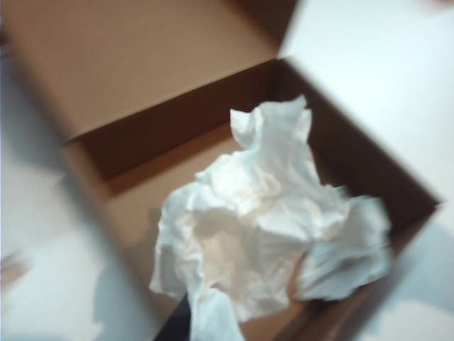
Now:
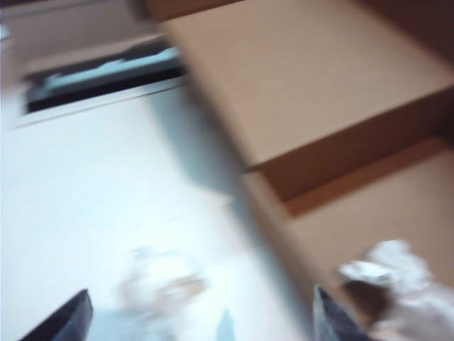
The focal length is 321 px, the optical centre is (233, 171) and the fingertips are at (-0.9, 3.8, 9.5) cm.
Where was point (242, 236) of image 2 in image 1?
[74, 212]
